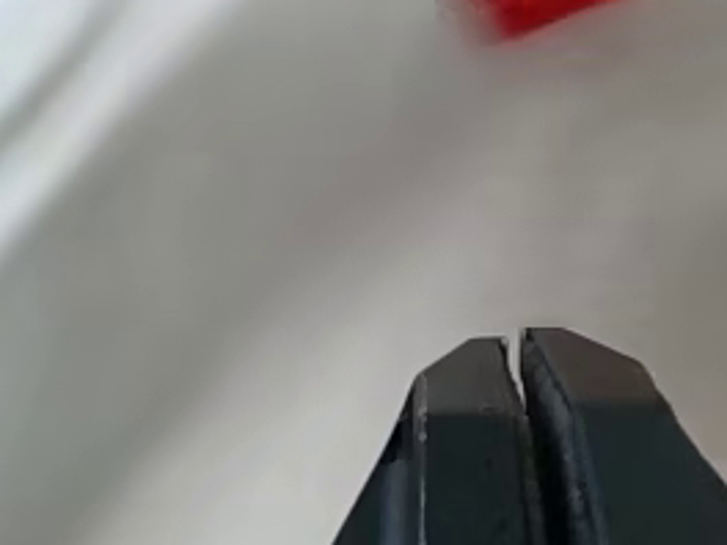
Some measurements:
- Tell me how far into the scene the point at (604, 419) sits, measured from the camera.
- 75 millimeters.
- depth from camera for the point at (709, 540)
- 65 millimeters.
- Please tell me the depth of the point at (364, 276) as seen from the camera.
- 192 millimeters.
- Estimate how far the point at (604, 419) lies from the point at (235, 386) in the physical scene.
- 128 millimeters.
- What is the depth value of the point at (309, 191)?
- 213 millimeters.
- How much further from the camera does the point at (235, 386) appear to be than the point at (654, 518)?
- 130 millimeters.
